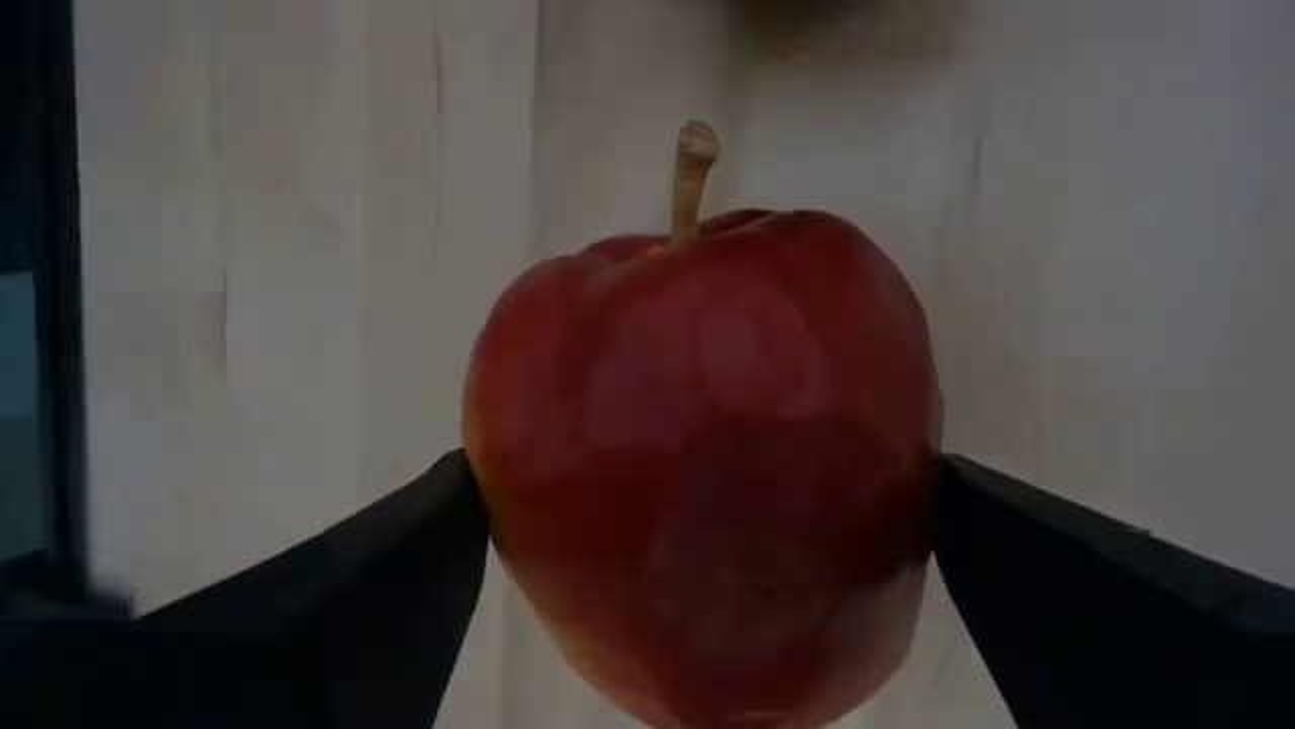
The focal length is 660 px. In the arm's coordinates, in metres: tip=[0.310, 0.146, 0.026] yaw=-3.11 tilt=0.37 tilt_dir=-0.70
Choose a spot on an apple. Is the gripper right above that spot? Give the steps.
Apple: pixel (697, 424)
Spot straight below the gripper: (718, 481)
Error right in the picture ≈ 0.003 m
Error up in the picture ≈ 0.015 m
Picture right, in the arm's axes = (cos(yaw), sin(yaw)) = (cos(-3.11), sin(-3.11)) = (-1.000, -0.032)
Picture up, in the arm's axes = (-sin(yaw), cos(yaw)) = (0.032, -1.000)
Move = error right × picture right + error up × picture up = 0.003 × (-1.000, -0.032) + 0.015 × (0.032, -1.000) = (-0.003, -0.015) m
Goal = tip + move = (0.310, 0.146) + (-0.003, -0.015) = (0.307, 0.131) m
Distance to move = √((-0.003)² + (-0.015)²) = 0.015 m
Lined up (within 0.02 m)? 0.015 < 0.02, so yes
